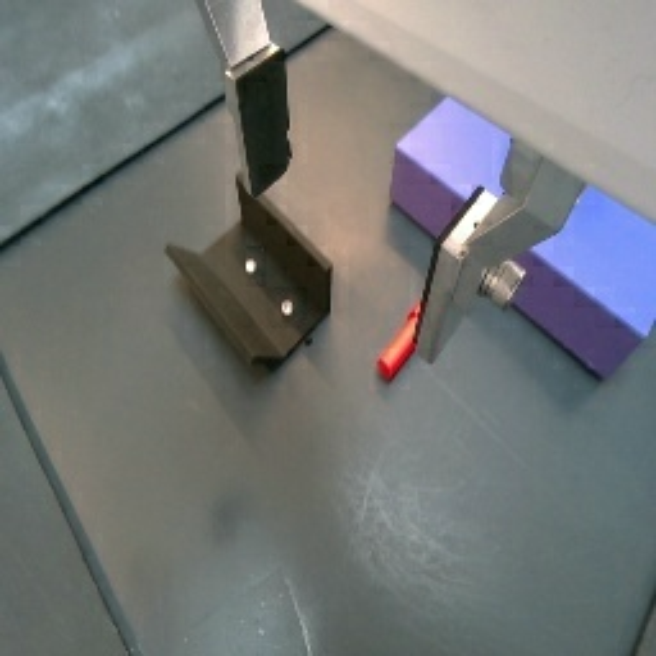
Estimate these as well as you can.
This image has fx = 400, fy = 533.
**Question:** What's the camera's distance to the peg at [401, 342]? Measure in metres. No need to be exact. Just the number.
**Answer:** 0.32

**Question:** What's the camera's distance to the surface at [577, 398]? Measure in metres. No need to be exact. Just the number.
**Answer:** 0.32

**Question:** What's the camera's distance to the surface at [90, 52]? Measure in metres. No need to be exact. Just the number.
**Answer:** 0.42

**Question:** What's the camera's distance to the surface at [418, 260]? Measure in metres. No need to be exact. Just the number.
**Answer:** 0.38

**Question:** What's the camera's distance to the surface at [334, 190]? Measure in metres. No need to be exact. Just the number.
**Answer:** 0.43

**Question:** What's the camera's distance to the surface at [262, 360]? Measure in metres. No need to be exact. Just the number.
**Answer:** 0.31

